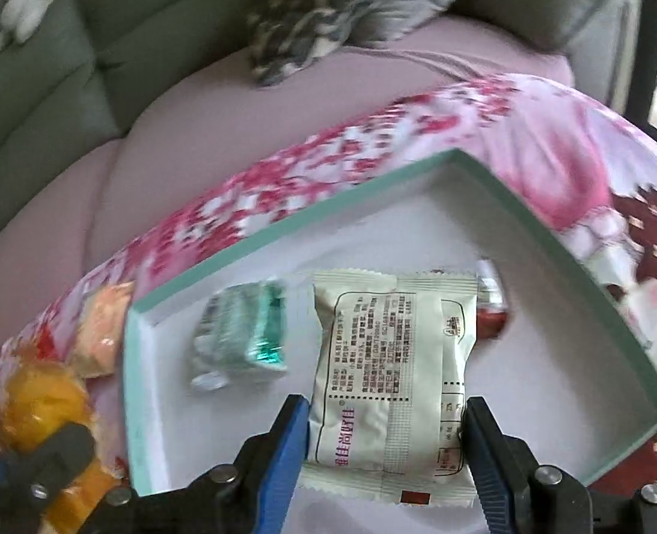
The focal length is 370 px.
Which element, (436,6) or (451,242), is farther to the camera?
(436,6)

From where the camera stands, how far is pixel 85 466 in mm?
111

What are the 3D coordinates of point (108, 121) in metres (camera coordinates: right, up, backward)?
(-0.592, 0.395, -0.801)

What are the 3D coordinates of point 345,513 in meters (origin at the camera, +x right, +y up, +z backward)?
(0.005, -0.128, -0.163)

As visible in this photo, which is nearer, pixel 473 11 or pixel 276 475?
pixel 276 475

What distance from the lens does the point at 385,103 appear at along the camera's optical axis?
0.41 meters

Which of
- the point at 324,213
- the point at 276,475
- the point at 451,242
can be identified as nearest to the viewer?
the point at 276,475

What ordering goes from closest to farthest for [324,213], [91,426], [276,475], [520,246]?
[276,475], [91,426], [520,246], [324,213]

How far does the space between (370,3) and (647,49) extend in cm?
86.7

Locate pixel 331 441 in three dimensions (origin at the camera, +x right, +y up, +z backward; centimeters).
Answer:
(0.0, -5.5, -10.9)

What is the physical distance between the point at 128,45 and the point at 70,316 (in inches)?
29.31

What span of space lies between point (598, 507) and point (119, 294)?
0.37 metres

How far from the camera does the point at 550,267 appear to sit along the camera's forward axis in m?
0.20

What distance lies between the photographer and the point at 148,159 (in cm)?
51.1

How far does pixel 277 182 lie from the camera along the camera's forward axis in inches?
13.81

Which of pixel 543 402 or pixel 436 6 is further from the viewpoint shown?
pixel 436 6

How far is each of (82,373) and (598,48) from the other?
83.8cm

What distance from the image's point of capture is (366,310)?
13.0 cm

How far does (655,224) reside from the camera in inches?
7.73

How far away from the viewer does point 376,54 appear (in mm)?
458

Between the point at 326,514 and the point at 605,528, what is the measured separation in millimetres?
153

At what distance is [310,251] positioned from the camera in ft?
0.92

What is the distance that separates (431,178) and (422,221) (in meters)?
0.04
